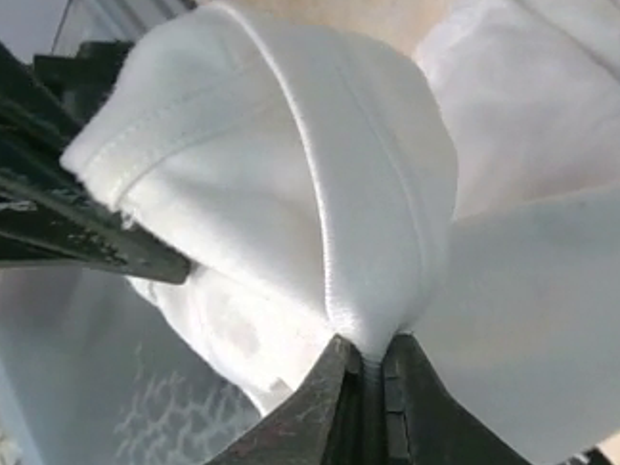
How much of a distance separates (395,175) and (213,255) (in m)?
0.04

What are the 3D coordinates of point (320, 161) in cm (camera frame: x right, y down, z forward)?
(0.2, -1.3, 14.4)

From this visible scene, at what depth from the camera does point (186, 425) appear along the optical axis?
0.59m

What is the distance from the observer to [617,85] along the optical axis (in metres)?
0.27

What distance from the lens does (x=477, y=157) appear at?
0.30m

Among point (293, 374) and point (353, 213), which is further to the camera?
point (293, 374)

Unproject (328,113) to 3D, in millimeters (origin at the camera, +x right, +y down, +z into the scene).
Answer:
(4, -24, 153)

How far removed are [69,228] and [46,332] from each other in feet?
2.13

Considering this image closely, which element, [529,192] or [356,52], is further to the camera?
[529,192]

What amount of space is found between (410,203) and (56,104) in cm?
8.0

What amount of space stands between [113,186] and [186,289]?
0.04m

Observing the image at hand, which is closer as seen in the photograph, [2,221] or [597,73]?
[2,221]

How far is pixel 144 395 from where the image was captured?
2.098 ft

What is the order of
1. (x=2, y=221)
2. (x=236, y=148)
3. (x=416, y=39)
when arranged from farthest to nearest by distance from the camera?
(x=416, y=39) > (x=2, y=221) > (x=236, y=148)

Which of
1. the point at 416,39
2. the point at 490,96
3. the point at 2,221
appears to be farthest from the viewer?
the point at 416,39

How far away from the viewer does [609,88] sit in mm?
271

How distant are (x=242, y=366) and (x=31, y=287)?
69.2 centimetres

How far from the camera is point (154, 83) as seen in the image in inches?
6.34

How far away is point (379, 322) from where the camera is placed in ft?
0.44

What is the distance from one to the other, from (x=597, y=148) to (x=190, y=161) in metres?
0.17

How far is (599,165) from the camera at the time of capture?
0.842ft

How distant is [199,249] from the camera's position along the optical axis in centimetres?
15.6

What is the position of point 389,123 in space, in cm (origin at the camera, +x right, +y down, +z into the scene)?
(1.7, -2.3, 16.2)
